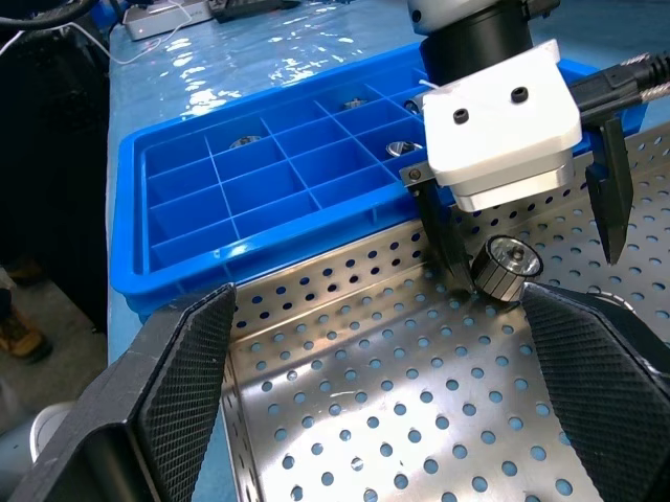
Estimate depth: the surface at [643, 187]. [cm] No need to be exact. 28 cm
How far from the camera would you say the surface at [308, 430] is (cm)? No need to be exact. 20 cm
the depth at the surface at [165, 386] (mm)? 62 mm
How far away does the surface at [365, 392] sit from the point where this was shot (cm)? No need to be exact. 20 cm
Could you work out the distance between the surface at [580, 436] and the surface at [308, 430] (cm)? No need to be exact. 14 cm
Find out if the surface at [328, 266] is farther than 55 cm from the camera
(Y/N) N
